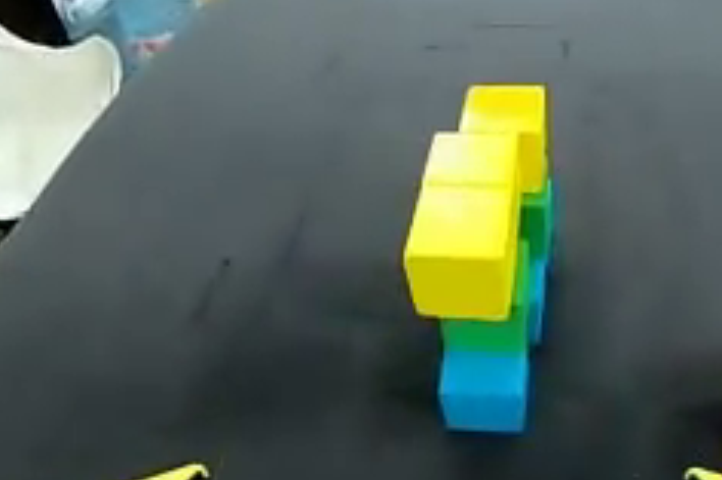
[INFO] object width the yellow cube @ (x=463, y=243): 0.03 meters
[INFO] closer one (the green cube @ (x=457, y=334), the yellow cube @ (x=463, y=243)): the yellow cube
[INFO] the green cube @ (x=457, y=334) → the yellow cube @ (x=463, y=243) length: 0.05 meters
